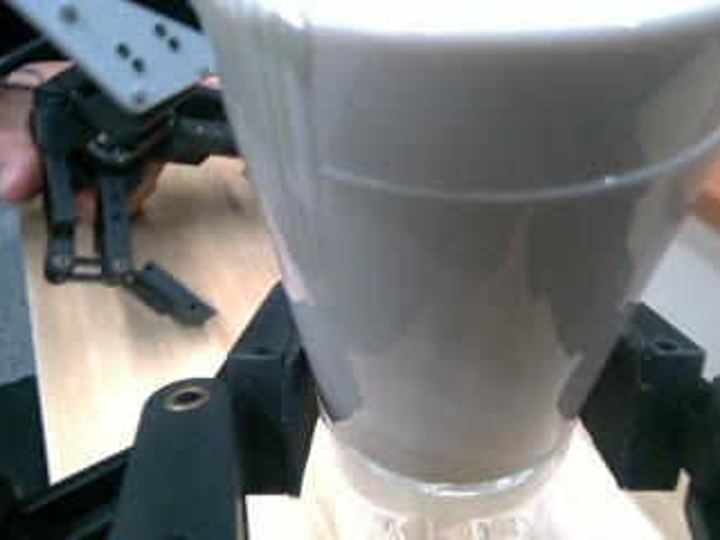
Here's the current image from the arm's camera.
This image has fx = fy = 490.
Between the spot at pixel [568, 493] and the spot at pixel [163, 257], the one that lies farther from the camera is the spot at pixel [163, 257].
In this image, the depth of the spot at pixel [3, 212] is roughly 133 cm.
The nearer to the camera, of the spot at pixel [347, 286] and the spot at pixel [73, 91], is the spot at pixel [347, 286].
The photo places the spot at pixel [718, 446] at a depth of 6 cm.
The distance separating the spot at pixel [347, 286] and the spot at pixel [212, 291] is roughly 24 cm.
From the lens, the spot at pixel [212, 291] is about 28 cm away.
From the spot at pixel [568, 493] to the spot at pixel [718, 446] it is 15 cm.
